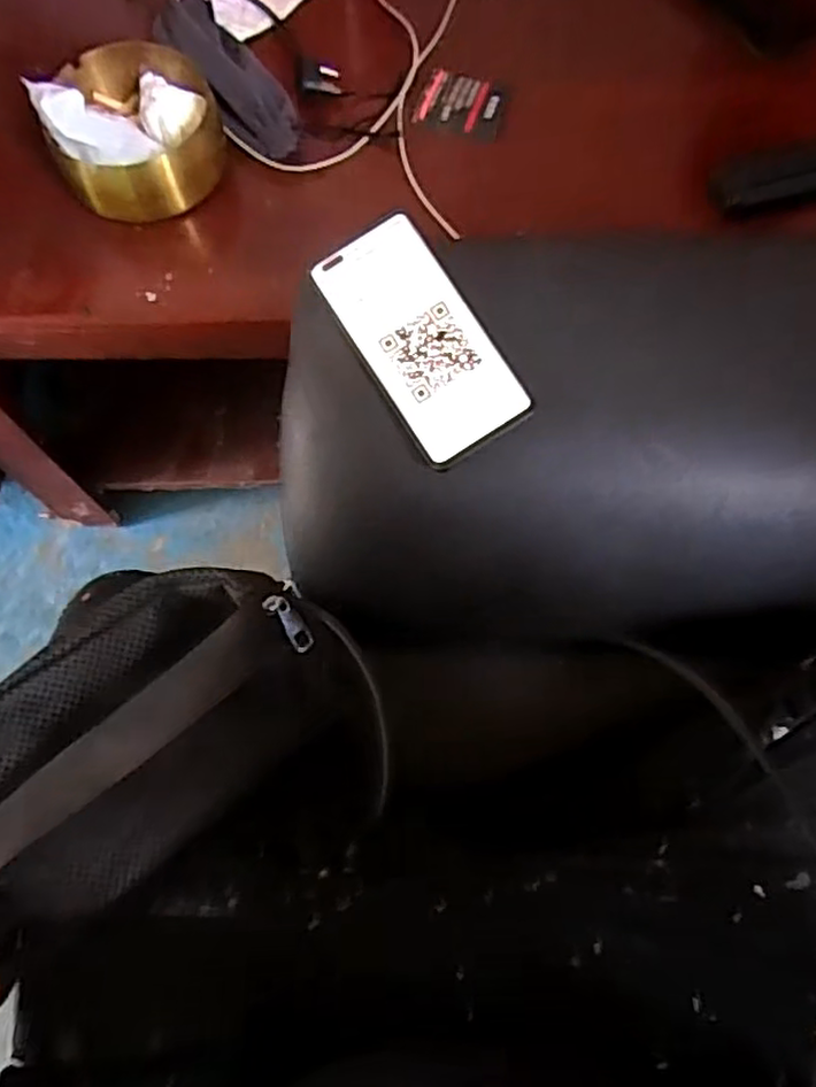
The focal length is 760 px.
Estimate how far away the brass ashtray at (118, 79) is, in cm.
62.8
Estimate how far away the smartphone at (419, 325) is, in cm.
49.2
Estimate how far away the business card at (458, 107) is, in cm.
66.5
